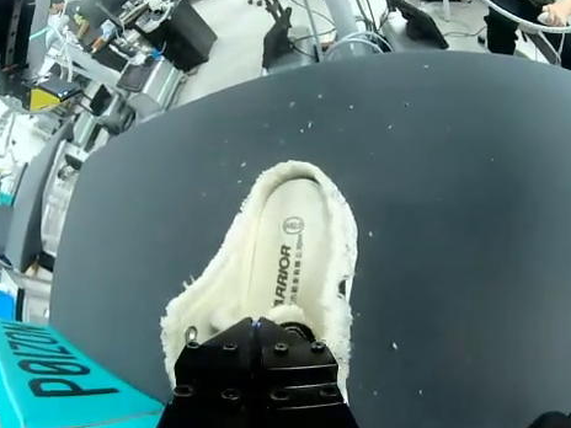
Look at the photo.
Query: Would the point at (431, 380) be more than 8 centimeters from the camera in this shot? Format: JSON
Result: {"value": true}
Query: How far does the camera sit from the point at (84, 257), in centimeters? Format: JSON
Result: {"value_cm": 33.5}
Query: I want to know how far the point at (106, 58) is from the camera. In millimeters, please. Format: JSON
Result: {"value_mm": 1686}
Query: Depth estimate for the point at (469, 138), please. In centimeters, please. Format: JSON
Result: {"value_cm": 17.7}
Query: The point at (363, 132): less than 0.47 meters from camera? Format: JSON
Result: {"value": true}
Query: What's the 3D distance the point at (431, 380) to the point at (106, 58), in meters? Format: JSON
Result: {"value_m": 2.833}
